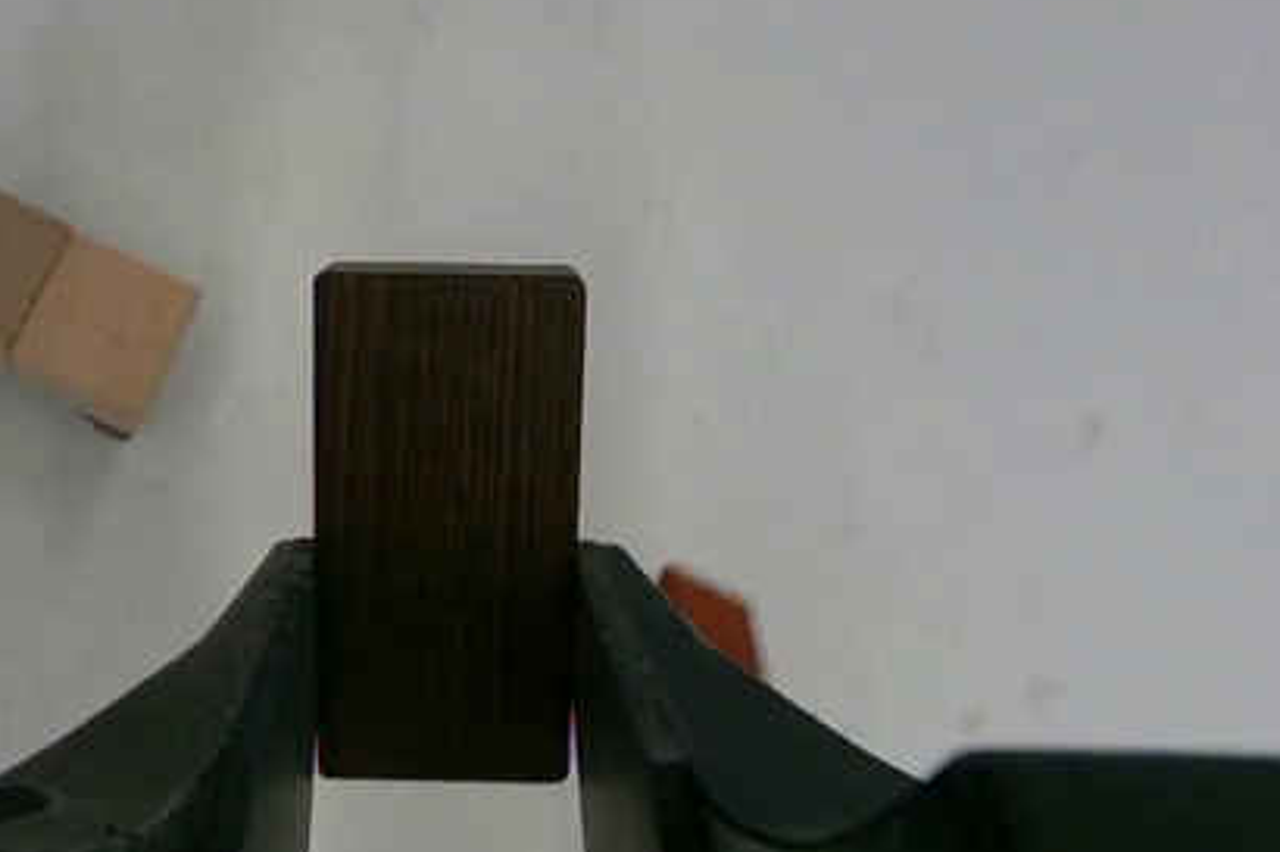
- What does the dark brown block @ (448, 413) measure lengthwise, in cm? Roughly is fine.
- 6 cm.
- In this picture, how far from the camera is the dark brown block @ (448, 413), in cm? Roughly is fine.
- 13 cm.
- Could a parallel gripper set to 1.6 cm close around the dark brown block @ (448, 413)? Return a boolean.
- False
